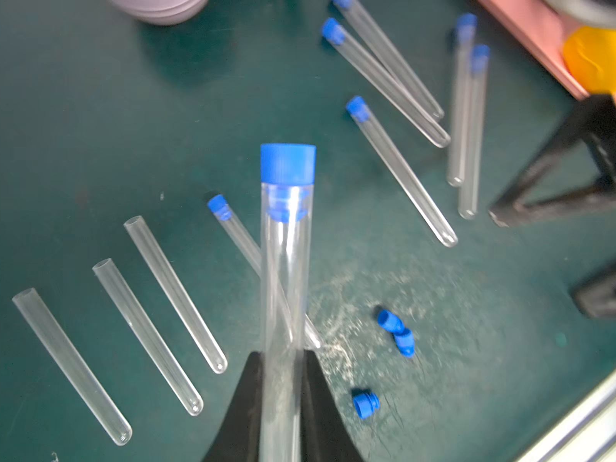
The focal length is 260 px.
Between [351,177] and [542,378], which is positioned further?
[542,378]

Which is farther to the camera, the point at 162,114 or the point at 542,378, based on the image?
the point at 542,378

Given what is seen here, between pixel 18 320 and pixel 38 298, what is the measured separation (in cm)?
2.3

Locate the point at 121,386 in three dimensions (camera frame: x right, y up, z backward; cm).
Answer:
(-16.2, -12.6, -21.0)

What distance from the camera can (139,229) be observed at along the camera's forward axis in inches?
8.55

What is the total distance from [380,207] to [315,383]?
0.664 feet

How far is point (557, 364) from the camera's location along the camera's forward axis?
277 mm

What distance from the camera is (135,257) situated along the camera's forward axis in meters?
0.216

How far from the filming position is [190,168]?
0.744 ft

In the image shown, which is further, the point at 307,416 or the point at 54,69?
the point at 54,69

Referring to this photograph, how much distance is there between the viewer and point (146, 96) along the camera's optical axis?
22.3 cm

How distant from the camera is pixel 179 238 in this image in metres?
0.223

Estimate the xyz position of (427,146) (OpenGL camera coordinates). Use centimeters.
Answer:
(11.5, 7.8, -26.5)

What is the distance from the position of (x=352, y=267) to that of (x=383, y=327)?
0.180ft

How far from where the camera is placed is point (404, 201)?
25.9cm

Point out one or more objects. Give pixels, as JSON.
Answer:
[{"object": "held tube", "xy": [285, 280]}]

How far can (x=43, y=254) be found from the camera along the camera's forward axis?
203 millimetres

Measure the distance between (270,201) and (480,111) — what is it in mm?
287
